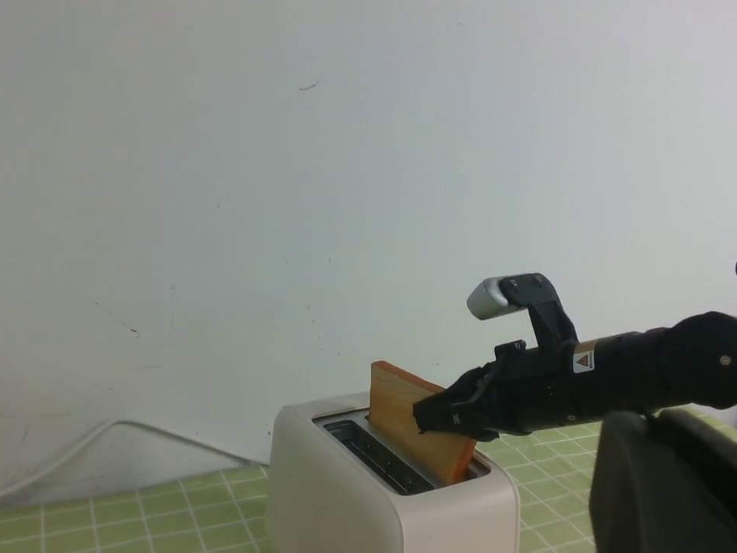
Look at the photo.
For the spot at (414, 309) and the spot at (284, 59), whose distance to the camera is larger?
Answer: spot at (414, 309)
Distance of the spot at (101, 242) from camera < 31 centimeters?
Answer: No
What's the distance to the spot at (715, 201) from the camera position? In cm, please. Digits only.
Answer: 109.0
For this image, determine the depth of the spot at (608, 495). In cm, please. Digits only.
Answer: 10.8
